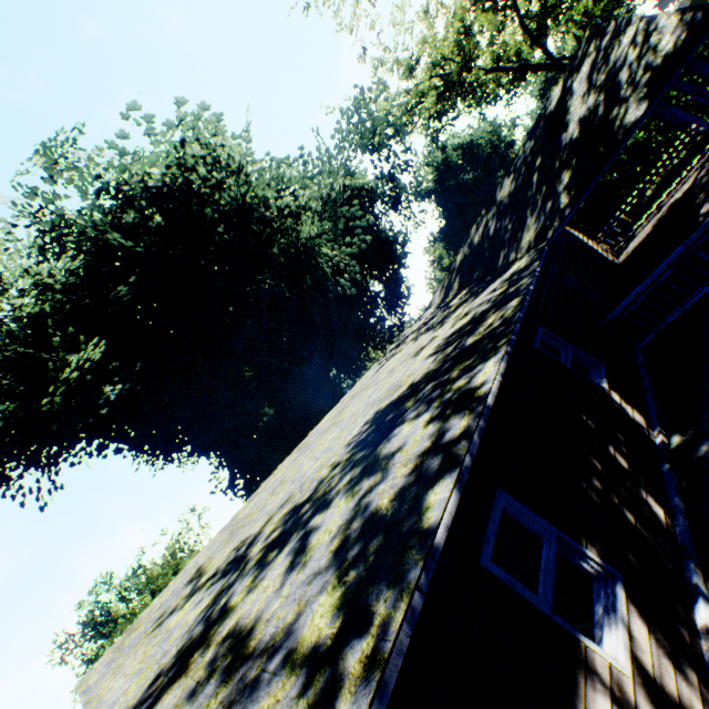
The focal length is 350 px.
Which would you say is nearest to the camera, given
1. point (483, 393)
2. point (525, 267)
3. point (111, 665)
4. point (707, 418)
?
point (483, 393)

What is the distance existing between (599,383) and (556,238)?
988 centimetres

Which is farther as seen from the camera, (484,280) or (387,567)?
(484,280)

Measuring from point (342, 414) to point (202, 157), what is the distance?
37.3 ft

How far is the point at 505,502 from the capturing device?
428cm

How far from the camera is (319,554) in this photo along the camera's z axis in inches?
123

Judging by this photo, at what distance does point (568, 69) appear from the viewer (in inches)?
423

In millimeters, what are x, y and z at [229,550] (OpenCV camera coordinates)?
(-1978, 3103, 5625)

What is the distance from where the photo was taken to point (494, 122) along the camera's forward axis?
262 feet

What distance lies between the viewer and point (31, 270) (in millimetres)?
12406

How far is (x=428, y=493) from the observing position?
2658 millimetres

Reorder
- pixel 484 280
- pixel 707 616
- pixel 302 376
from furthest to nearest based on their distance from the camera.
1. pixel 302 376
2. pixel 484 280
3. pixel 707 616

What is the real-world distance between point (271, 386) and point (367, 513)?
68.2 ft

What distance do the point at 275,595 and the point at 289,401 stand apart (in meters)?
20.4

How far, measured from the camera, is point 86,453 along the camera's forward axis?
20422 millimetres

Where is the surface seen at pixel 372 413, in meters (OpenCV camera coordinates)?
(0.33, 1.07, 6.38)

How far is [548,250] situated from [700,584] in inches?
447

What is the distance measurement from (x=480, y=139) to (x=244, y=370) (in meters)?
79.0

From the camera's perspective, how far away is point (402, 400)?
18.4ft

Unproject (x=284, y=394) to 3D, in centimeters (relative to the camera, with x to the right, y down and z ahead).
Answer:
(-466, 268, 2348)

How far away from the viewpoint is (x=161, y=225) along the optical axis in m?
15.7

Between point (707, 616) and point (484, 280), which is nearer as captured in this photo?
point (707, 616)
